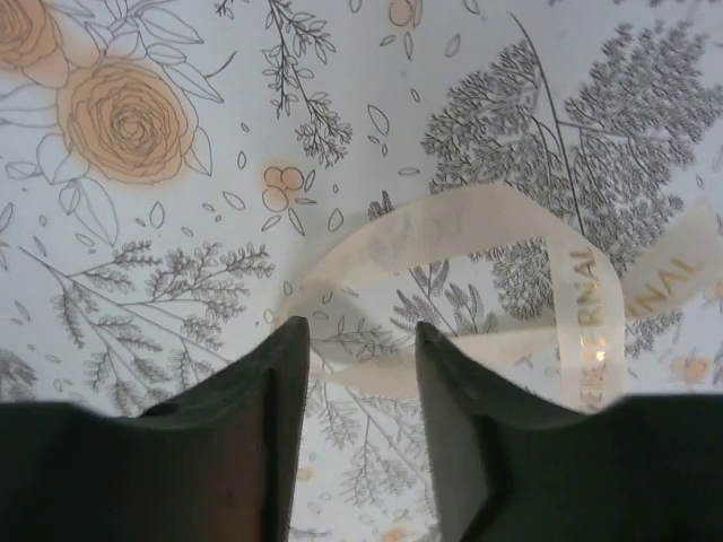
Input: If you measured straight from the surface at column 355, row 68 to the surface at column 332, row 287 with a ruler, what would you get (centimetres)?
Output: Approximately 8.1 cm.
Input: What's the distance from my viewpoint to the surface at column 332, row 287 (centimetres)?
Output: 17.7 cm.
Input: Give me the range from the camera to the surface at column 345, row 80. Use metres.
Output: It's 0.142 m away.
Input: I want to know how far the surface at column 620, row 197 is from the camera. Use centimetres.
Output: It's about 17.0 cm away.
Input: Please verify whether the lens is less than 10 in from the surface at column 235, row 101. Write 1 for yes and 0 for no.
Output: 1
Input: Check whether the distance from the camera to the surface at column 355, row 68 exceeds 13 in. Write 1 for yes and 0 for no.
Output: 0
